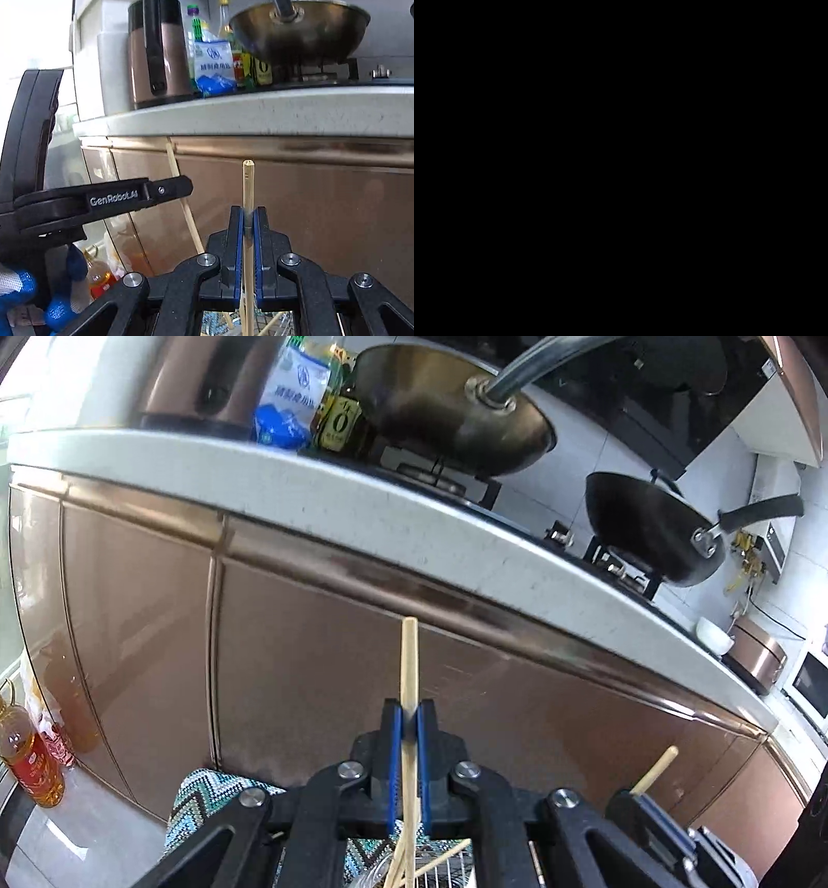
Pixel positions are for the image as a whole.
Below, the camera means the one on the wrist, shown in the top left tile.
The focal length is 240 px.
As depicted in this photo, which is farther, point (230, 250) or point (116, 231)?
point (116, 231)

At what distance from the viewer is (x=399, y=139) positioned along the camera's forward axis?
16.4 cm

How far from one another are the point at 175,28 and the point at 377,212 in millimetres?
505

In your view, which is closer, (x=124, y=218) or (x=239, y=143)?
(x=239, y=143)

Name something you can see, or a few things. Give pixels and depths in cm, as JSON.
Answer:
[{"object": "thermos", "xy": [158, 44], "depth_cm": 39.9}, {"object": "salt bag", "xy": [214, 63], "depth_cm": 56.6}]

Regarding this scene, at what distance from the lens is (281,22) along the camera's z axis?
0.338m

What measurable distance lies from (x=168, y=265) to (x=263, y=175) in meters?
0.415

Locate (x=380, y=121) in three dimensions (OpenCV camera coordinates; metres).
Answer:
(0.156, -0.041, 0.169)

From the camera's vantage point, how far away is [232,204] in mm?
342

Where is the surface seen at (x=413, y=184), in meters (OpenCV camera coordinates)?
(0.201, 0.021, 0.167)

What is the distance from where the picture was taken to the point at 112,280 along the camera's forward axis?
2.777 ft

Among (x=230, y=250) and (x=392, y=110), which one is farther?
(x=392, y=110)

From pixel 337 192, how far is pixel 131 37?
507 mm

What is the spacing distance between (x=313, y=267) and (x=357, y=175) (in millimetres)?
179

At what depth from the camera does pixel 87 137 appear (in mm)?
668

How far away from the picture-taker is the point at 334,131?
20.4 cm

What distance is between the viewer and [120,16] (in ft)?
1.640

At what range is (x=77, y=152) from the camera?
96.3cm
